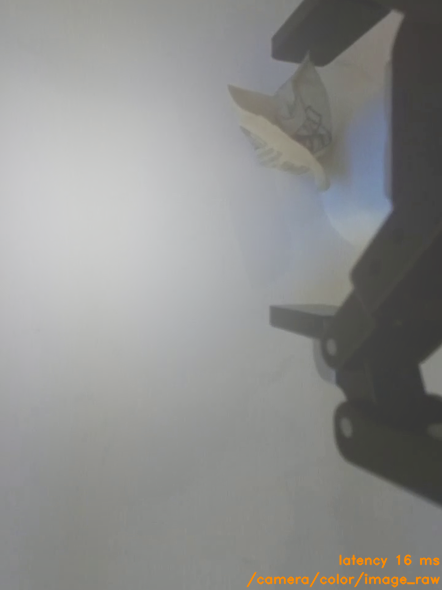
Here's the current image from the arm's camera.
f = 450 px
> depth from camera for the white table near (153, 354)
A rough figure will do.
about 14 centimeters
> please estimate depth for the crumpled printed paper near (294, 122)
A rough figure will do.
about 15 centimeters
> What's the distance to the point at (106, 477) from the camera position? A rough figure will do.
about 13 centimeters
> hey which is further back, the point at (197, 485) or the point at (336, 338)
the point at (197, 485)
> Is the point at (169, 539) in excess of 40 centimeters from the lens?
no
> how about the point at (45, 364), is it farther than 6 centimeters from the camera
yes
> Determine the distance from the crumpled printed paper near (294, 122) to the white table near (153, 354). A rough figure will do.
about 9 centimeters
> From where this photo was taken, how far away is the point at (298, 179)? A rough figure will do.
about 18 centimeters
